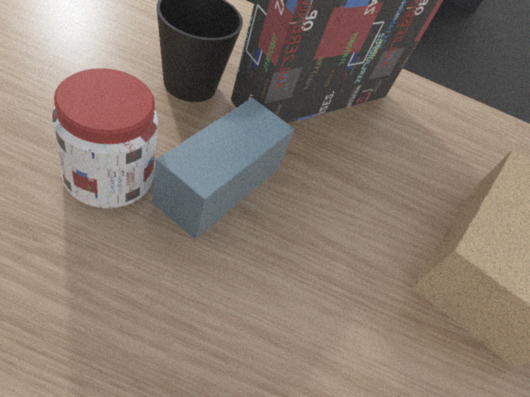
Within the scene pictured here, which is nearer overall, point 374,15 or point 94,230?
point 94,230

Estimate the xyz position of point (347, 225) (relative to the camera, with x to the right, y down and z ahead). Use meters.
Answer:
(0.082, 0.027, 0.442)

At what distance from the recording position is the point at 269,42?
0.416m

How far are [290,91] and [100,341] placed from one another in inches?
11.74

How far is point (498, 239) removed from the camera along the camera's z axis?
0.380 metres

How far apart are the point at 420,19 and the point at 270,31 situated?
7.48 inches

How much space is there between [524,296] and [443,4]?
242.6 centimetres

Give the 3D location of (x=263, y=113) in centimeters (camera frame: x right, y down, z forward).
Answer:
(-0.1, -8.0, 41.8)

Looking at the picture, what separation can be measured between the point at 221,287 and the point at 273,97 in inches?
8.06

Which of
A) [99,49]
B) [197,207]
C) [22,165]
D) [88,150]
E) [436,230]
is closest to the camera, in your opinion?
[88,150]

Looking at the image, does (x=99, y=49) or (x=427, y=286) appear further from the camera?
(x=99, y=49)

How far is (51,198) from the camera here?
14.84 inches

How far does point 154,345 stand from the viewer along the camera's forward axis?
326mm

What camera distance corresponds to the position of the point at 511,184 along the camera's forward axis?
431 mm

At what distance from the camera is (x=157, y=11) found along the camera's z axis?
42.3 centimetres

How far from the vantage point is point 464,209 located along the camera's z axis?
1.519 feet

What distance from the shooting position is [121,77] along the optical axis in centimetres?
34.8
